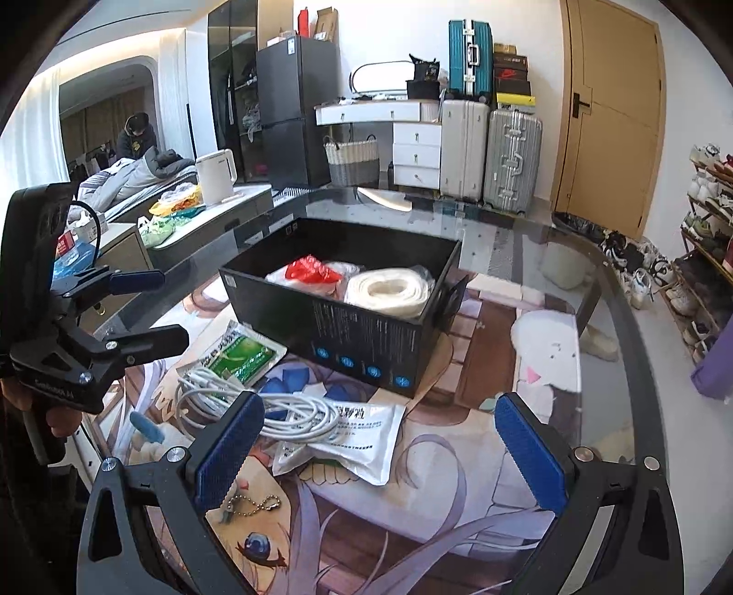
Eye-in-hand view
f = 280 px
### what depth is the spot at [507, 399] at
The estimated depth of the spot at [507, 399] from the camera is 98 millimeters.

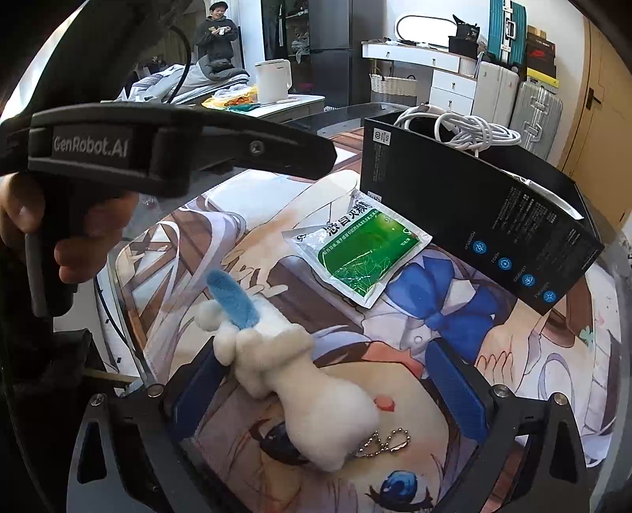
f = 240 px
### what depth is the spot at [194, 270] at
The estimated depth of the spot at [194, 270] from the camera is 151 millimeters.

